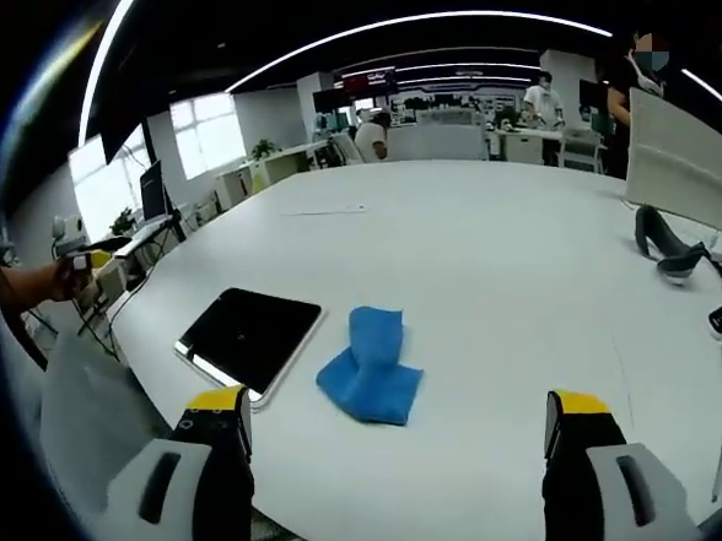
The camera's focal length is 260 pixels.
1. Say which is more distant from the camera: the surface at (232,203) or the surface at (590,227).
surface at (232,203)
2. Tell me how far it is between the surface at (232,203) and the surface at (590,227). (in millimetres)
5322
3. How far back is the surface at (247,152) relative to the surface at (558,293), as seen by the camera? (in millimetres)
4506
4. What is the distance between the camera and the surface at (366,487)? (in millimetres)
146
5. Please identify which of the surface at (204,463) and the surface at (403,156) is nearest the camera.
surface at (204,463)
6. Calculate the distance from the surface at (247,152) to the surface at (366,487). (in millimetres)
5878
